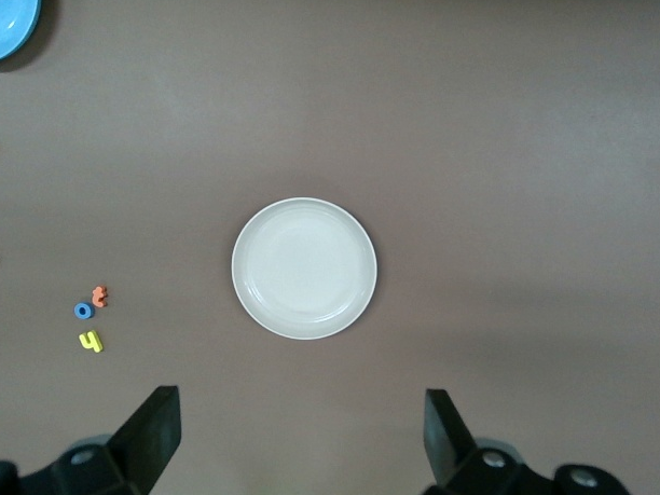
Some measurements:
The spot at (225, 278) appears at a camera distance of 23.9 in.
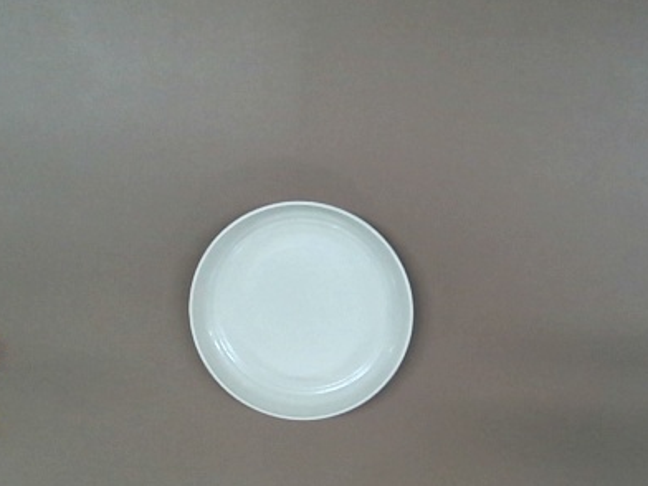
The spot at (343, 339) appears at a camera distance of 23.1 in.
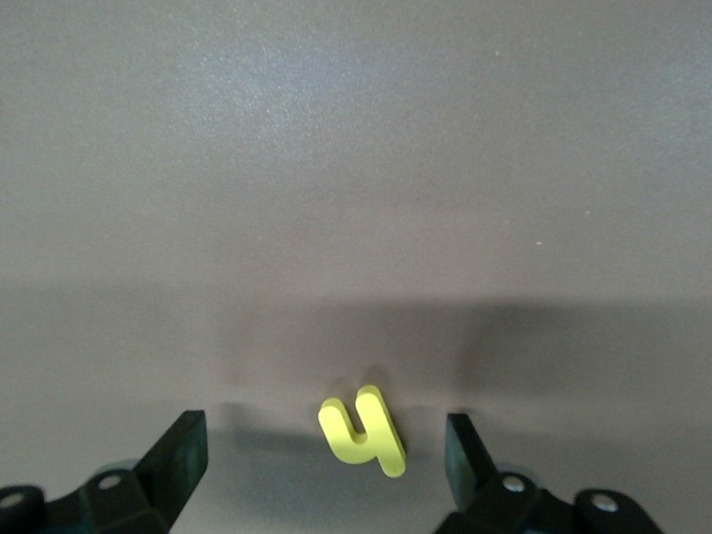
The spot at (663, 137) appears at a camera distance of 5.5 in.
